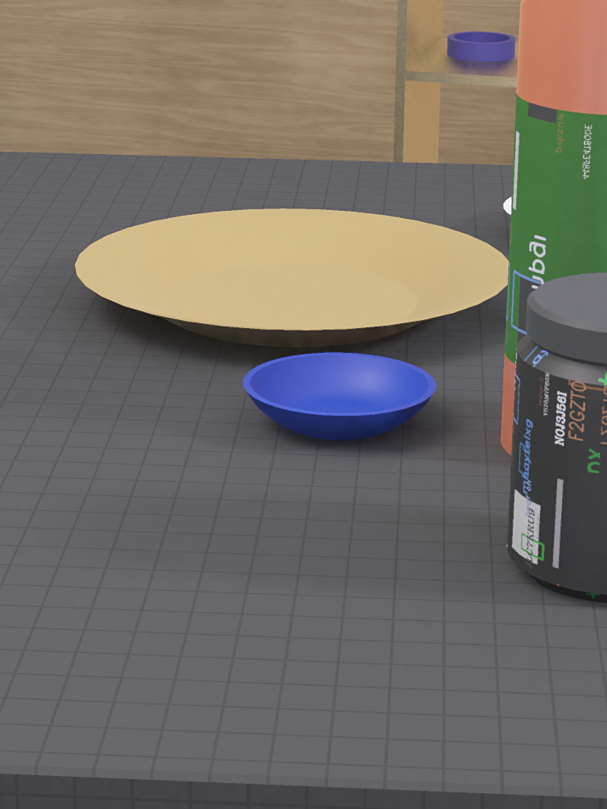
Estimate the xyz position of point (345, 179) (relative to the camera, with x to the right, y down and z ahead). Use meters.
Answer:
(0.026, -0.138, 1.397)

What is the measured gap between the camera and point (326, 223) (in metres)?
1.23

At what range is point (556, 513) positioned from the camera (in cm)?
80.2

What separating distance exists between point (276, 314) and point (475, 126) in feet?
8.71

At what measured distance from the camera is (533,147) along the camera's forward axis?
0.90m

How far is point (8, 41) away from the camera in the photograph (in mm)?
3880

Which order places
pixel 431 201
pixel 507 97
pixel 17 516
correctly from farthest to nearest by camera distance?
pixel 507 97 > pixel 431 201 > pixel 17 516

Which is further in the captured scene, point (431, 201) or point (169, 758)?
point (431, 201)

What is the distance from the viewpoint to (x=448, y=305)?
111.0cm

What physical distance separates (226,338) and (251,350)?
15 millimetres

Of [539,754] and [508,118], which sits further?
[508,118]

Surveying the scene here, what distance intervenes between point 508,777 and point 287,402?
33.1 cm

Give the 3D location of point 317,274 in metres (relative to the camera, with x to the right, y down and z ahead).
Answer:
(0.007, -0.068, 1.185)

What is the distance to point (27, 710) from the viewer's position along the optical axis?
72.6 cm

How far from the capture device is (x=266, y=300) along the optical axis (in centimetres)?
114.0

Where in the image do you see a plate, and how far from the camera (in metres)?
(293, 274), 1.185 metres

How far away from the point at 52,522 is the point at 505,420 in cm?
20.2

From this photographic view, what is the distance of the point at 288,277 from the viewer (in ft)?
3.87
